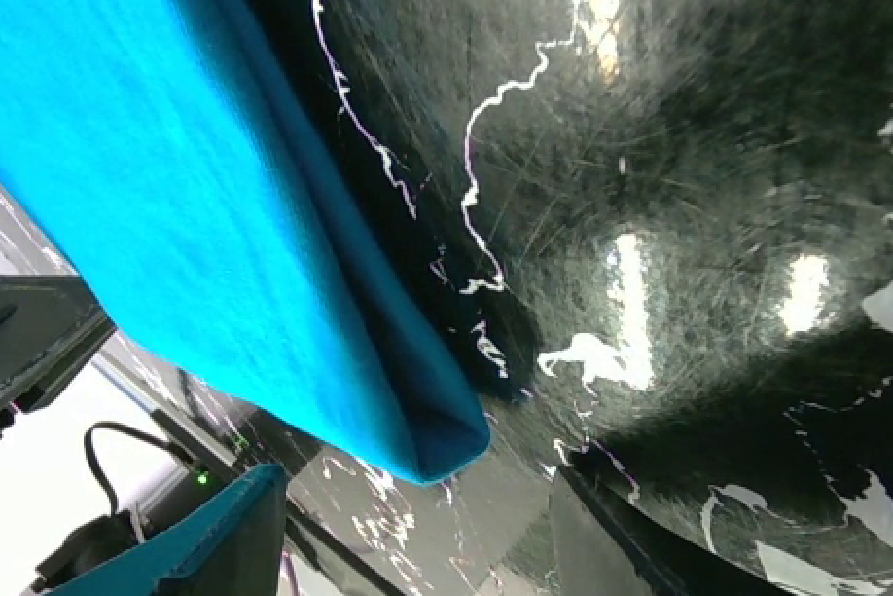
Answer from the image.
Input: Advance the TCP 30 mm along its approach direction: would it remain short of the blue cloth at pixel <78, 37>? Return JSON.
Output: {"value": true}
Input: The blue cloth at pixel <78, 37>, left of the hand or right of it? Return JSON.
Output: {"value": "left"}
